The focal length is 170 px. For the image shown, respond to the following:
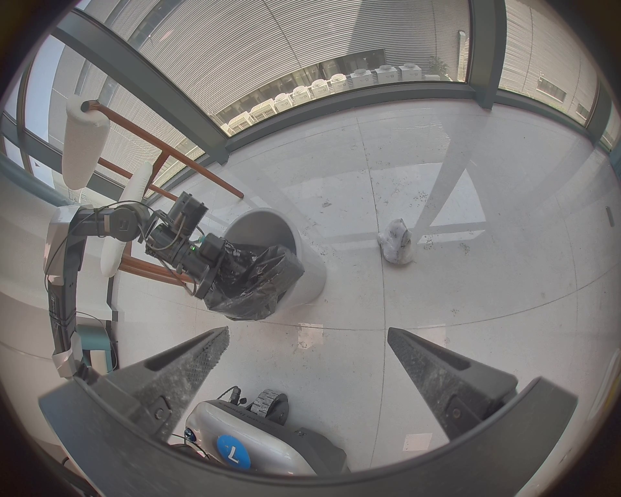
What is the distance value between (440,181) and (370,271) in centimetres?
36.6

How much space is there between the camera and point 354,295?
1.467 ft

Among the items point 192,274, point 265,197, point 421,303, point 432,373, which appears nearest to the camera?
point 432,373

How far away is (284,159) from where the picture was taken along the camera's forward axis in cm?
68.6

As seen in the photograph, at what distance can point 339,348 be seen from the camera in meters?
0.42

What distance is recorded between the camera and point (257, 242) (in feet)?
1.39

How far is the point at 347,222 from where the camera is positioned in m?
0.51

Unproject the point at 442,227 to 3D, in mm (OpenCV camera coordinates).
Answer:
(373, -59, 393)

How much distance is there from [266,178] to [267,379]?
30.86 inches

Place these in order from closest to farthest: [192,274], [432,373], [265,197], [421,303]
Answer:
[432,373]
[192,274]
[421,303]
[265,197]

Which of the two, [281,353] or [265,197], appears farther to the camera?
[265,197]

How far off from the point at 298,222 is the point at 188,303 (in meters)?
0.69

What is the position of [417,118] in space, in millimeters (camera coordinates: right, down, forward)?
(439, -530, 496)

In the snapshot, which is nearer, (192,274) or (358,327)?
(192,274)

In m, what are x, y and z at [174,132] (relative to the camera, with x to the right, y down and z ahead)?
(-0.888, -0.759, 0.761)

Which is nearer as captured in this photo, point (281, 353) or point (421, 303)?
point (421, 303)

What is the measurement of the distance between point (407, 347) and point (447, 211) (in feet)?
1.65

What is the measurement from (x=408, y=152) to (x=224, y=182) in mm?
708

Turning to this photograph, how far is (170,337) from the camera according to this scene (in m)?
0.71

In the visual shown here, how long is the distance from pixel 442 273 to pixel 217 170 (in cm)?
123.4

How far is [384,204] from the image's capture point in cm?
47.5

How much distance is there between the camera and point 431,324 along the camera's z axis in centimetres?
34.7

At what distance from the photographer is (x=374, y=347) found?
387mm
